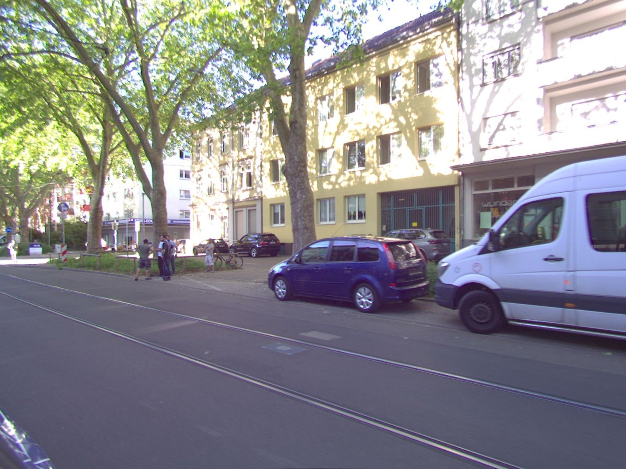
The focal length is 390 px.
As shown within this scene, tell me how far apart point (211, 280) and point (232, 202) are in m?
20.7

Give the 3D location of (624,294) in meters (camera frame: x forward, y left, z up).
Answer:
(4.88, -3.95, -0.74)

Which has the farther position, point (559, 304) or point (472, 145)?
point (472, 145)

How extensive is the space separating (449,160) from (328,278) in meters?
14.4

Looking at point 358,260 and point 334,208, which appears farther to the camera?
point 334,208

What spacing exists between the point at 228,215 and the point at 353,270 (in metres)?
28.7

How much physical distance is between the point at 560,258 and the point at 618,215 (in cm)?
87

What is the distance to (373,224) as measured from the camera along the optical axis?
944 inches

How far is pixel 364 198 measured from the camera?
24.9 meters

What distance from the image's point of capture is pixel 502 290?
625 centimetres

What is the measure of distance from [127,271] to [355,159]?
15.7 metres

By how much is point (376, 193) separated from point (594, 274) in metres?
18.9

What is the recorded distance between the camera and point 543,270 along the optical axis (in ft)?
18.3

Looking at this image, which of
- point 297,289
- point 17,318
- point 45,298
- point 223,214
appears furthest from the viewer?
point 223,214

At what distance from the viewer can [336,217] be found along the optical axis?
1028 inches

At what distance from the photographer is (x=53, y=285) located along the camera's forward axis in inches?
544

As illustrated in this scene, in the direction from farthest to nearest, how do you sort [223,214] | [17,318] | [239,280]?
1. [223,214]
2. [239,280]
3. [17,318]

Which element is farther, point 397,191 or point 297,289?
point 397,191

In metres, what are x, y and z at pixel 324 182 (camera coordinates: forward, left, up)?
(26.80, -0.84, 3.48)

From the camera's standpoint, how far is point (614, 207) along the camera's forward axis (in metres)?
5.05

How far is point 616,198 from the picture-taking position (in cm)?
494

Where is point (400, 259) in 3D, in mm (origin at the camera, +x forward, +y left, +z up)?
(7992, -1798, -503)

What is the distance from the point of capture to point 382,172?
23507 mm
